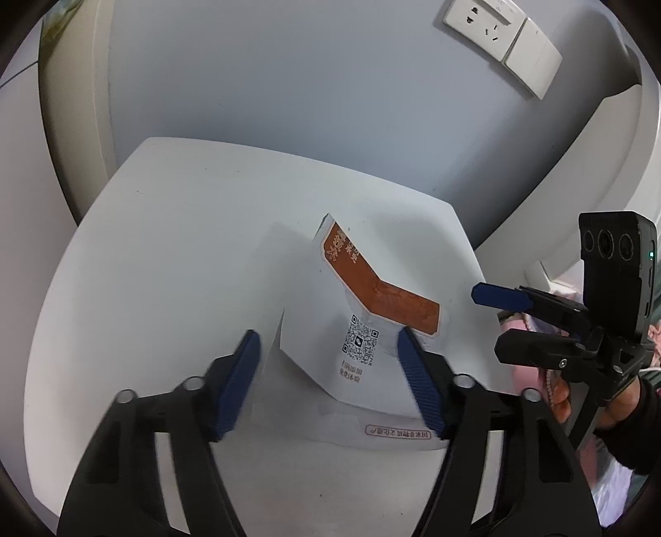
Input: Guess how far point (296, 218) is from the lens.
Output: 19.1 centimeters
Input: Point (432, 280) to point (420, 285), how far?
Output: 1.7 centimeters
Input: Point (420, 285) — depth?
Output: 19.8 centimeters
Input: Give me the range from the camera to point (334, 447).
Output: 10.9 centimeters
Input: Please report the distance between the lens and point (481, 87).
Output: 19.7 centimeters
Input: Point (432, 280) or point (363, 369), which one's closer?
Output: point (363, 369)
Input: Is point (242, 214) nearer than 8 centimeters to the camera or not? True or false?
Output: false
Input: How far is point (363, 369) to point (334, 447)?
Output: 4.9 centimeters
